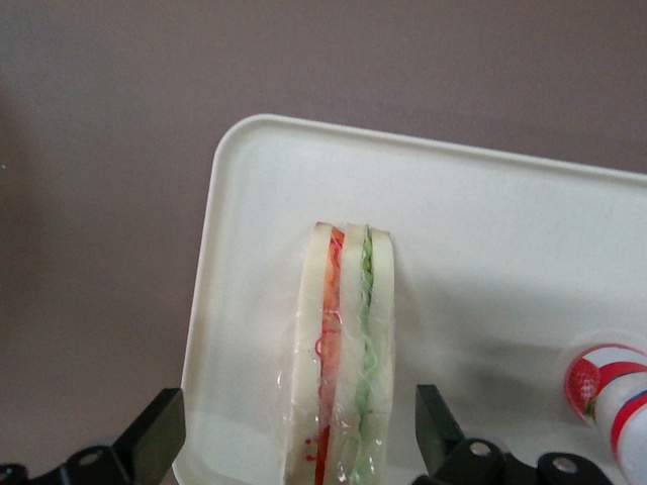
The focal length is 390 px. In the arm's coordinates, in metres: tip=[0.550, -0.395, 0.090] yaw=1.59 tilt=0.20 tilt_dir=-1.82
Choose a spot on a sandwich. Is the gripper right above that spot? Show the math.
Sandwich: pixel (343, 354)
Going straight down, the gripper lands at: (307, 356)
Error right in the picture ~ 0.016 m
Error up in the picture ~ 0.000 m
Picture right, in the arm's axes = (cos(yaw), sin(yaw)) = (cos(1.59), sin(1.59)) = (-0.019, 1.000)
Picture up, in the arm's axes = (-sin(yaw), cos(yaw)) = (-1.000, -0.019)
Move = error right * picture right + error up * picture up = 0.016 * (-0.019, 1.000) + 0.000 * (-1.000, -0.019) = (0.000, 0.016) m
Goal = tip + move = (0.550, -0.395) + (0.000, 0.016) = (0.550, -0.379) m
Length of the move = sqrt(0.000**2 + 0.016**2) = 0.016 m
Lined up (within 0.02 m)? 0.016 < 0.02, so yes
